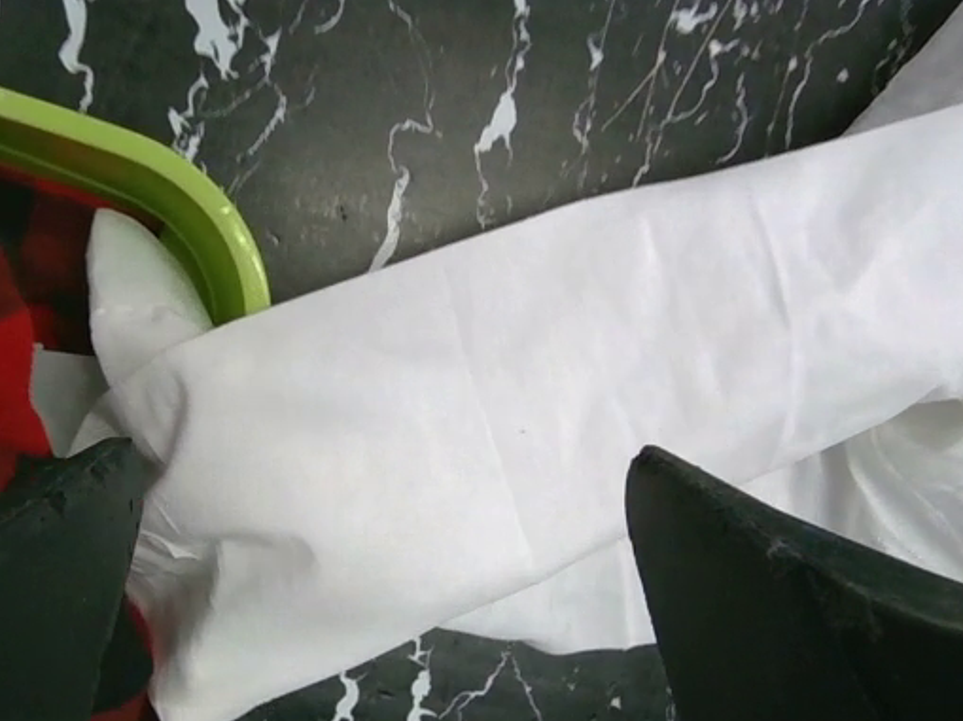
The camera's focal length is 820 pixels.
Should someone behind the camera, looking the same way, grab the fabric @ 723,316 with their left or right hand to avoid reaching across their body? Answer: Right
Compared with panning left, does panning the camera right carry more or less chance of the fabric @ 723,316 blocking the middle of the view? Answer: More
